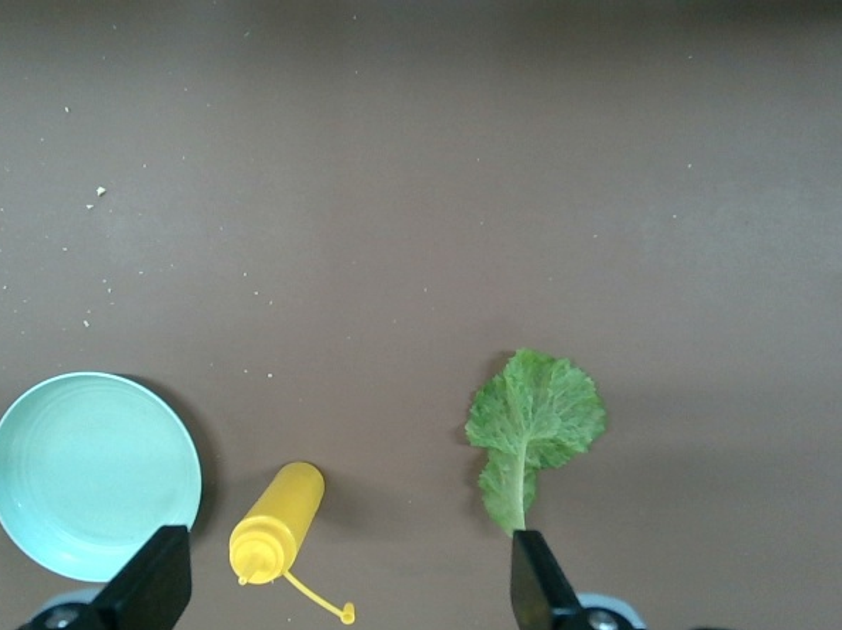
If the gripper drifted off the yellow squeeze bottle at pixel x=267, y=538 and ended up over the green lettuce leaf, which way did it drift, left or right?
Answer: Right
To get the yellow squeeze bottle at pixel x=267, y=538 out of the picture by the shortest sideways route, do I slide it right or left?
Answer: Left
